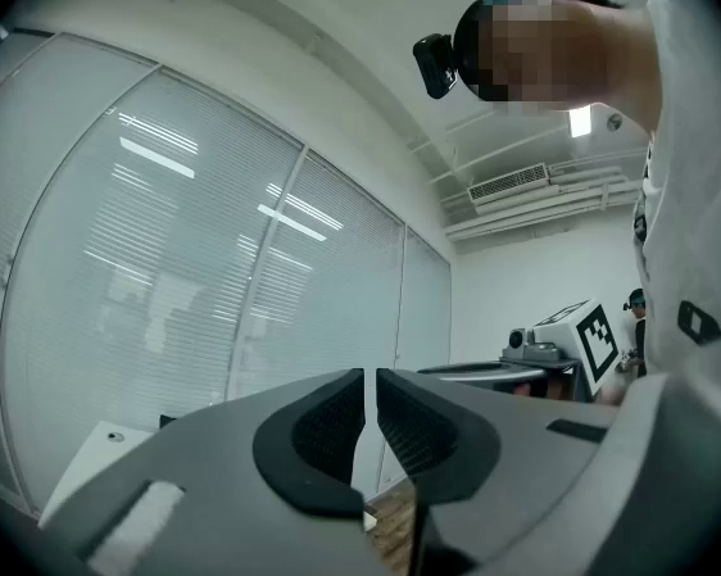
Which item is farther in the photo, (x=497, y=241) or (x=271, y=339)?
(x=497, y=241)

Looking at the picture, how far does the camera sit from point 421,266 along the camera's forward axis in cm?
187.2

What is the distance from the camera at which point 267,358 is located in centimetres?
84.9

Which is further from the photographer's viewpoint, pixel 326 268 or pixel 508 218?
pixel 508 218

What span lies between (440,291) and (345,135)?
1852 millimetres

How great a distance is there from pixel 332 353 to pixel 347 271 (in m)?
0.513

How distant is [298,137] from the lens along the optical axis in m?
1.030

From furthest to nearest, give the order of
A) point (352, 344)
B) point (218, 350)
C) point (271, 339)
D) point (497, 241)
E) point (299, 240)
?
point (497, 241) → point (352, 344) → point (299, 240) → point (271, 339) → point (218, 350)

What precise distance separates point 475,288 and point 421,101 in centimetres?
226.6

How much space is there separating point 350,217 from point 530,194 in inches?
79.71

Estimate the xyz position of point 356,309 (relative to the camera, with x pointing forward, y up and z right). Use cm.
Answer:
(124.6, -14.2, -2.9)

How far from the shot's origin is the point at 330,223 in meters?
1.187

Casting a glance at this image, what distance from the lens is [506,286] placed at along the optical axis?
6.830 ft

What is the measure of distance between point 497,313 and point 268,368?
2.411 meters

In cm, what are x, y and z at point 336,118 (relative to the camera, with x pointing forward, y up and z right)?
(128.3, 141.6, -20.7)

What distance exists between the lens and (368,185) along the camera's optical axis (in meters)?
1.463

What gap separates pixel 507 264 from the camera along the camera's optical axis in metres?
2.146

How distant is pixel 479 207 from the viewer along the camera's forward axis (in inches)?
77.52

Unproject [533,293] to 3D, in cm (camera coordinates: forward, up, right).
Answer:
(185.5, -9.1, 205.6)

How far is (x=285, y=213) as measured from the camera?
3.221ft

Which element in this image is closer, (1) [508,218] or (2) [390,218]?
(2) [390,218]

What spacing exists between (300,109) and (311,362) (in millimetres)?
1700

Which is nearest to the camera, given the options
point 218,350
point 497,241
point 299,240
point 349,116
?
point 218,350
